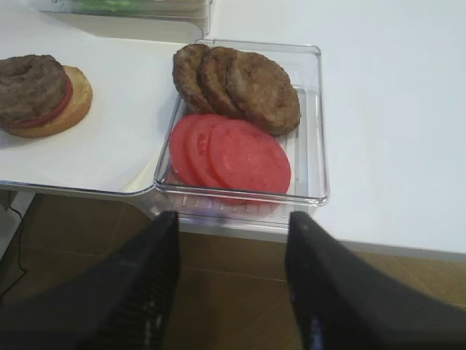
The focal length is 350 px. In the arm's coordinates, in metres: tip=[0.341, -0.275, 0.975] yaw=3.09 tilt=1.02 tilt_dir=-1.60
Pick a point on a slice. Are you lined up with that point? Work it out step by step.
Slice: at (248, 160)
Going straight down, the gripper lands at: (238, 336)
Error right in the picture ≈ 0.009 m
Error up in the picture ≈ 0.132 m
Picture right, in the arm's axes = (cos(yaw), sin(yaw)) = (cos(3.09), sin(3.09)) = (-0.999, 0.052)
Picture up, in the arm's axes = (-sin(yaw), cos(yaw)) = (-0.052, -0.999)
Move = error right · picture right + error up · picture up = 0.009 · (-0.999, 0.052) + 0.132 · (-0.052, -0.999) = (-0.016, -0.131) m
New position = tip + move = (0.341, -0.275) + (-0.016, -0.131) = (0.325, -0.406) m
Length of the move = √((-0.016)² + (-0.131)²) = 0.132 m
Lined up (within 0.02 m)? 0.132 ≥ 0.02, so no
